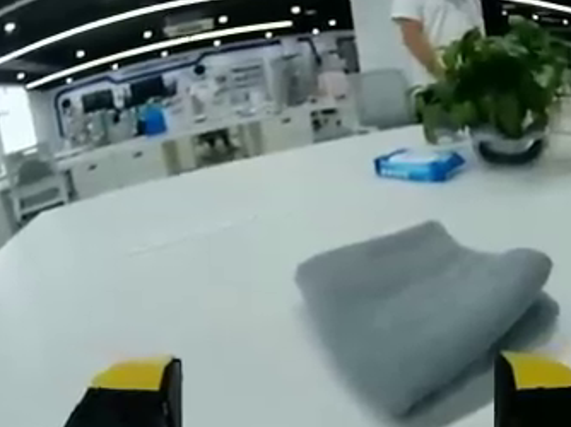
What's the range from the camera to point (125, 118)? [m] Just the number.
4.77

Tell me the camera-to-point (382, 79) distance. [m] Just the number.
2.40

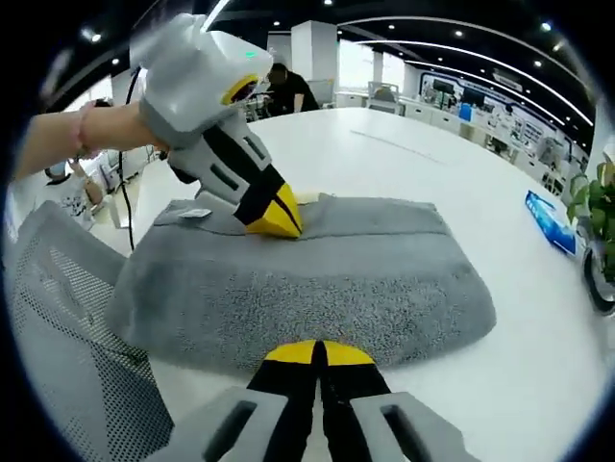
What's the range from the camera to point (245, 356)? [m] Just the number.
0.11

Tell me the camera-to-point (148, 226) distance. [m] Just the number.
0.23

